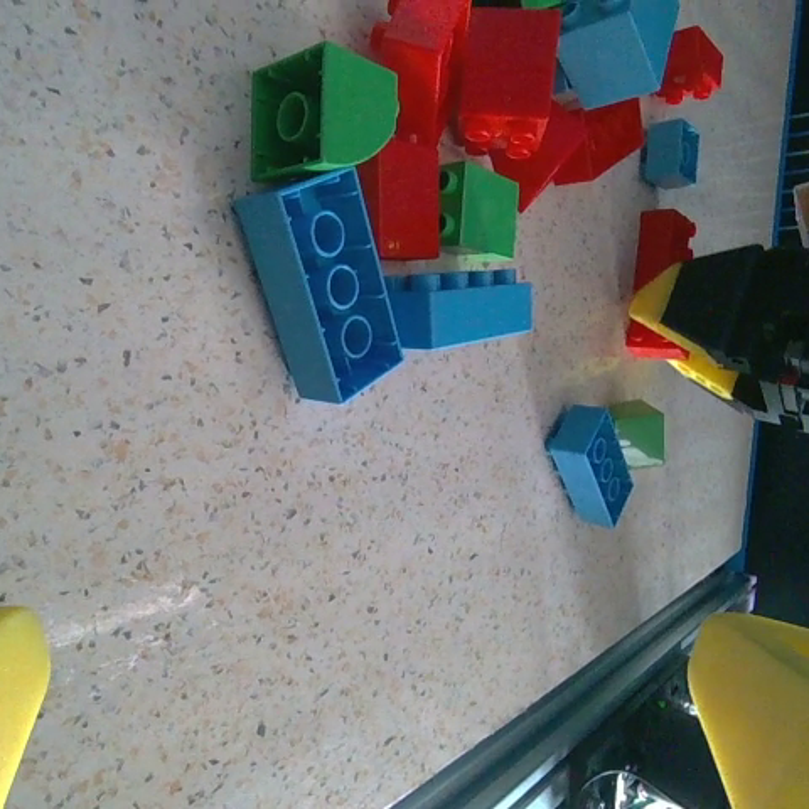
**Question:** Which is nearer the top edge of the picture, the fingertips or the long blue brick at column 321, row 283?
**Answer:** the long blue brick at column 321, row 283

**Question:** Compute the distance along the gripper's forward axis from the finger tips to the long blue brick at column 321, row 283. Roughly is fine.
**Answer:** approx. 12 centimeters

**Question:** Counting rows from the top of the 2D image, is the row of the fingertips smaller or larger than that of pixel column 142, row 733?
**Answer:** smaller

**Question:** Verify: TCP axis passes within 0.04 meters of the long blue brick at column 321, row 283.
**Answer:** yes

